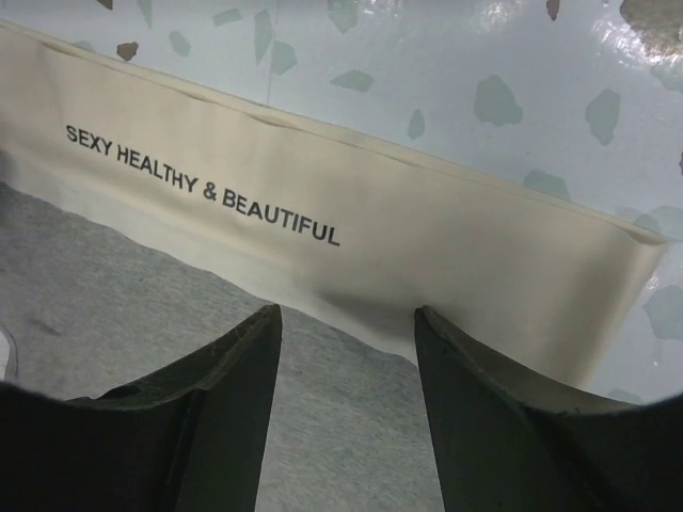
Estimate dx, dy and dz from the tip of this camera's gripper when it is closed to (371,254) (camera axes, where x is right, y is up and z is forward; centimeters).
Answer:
(0.9, 2.1, 0.2)

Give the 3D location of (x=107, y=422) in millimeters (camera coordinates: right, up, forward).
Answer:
(-26, -17, 45)

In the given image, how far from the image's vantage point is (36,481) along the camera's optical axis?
40 mm

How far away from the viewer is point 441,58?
11.8cm

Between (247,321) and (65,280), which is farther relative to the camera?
(65,280)

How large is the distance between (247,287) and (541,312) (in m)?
0.115

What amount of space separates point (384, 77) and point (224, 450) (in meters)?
0.109

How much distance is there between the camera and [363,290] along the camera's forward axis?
159 millimetres

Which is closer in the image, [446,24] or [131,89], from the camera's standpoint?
[446,24]

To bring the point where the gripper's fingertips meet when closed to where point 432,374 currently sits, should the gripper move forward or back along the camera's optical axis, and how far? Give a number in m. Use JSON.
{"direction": "back", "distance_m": 0.027}

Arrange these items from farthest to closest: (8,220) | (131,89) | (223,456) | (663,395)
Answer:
(8,220)
(131,89)
(663,395)
(223,456)

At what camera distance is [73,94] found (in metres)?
0.169

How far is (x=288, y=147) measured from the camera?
146 mm

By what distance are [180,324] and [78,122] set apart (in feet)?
0.324

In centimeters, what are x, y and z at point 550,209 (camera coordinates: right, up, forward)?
(6.0, 1.6, 12.4)

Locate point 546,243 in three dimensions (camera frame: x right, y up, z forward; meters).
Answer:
(0.061, 0.006, 0.129)

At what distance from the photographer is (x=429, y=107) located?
0.409 feet

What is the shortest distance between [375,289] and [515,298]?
4.9cm

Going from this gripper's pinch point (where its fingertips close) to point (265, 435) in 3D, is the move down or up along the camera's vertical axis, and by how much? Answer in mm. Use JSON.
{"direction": "down", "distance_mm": 34}

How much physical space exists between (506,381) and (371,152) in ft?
0.275

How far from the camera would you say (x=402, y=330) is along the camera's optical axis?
16.0 cm

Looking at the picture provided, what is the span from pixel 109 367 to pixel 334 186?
0.607 ft

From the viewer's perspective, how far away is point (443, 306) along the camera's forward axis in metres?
0.150

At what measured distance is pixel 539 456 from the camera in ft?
0.175

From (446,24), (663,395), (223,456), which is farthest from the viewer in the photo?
(663,395)

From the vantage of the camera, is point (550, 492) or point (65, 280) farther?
point (65, 280)

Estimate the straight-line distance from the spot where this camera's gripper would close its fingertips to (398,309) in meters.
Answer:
0.021
